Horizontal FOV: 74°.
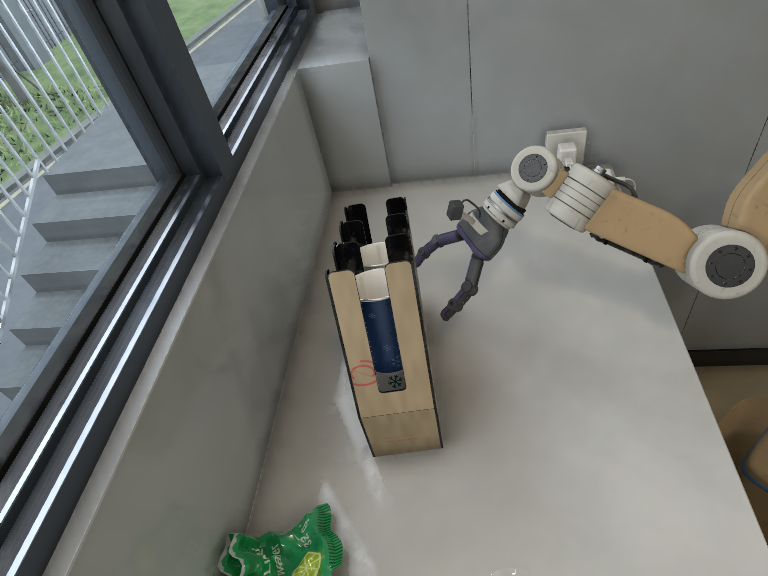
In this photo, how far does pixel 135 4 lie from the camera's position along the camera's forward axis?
583mm

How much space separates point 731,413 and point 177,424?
137.6 centimetres

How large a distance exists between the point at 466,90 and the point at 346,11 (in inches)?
16.52

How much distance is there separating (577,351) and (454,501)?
0.317 metres

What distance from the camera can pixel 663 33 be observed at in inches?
37.69

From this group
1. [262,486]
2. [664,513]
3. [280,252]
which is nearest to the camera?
[664,513]

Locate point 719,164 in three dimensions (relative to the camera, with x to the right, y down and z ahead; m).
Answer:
(0.750, -0.276, 1.142)

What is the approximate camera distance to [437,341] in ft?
2.916

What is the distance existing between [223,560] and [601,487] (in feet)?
1.626

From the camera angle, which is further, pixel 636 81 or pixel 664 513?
pixel 636 81

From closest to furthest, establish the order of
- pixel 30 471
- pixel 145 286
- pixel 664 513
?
1. pixel 30 471
2. pixel 145 286
3. pixel 664 513

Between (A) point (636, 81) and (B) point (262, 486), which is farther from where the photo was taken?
(A) point (636, 81)

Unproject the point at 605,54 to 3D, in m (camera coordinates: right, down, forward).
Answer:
(0.430, -0.453, 0.992)

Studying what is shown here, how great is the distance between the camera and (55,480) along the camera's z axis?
434mm

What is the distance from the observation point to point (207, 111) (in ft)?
2.328

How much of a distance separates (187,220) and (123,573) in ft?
1.346

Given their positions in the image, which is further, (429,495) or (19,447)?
(429,495)

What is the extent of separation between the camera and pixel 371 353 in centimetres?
64.0

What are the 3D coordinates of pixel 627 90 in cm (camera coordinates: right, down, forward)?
(49.5, -40.2, 103.9)

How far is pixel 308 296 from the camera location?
1019 millimetres

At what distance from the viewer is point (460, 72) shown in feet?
3.410

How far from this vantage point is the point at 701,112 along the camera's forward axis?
1060 mm

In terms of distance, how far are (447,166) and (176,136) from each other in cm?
67.1
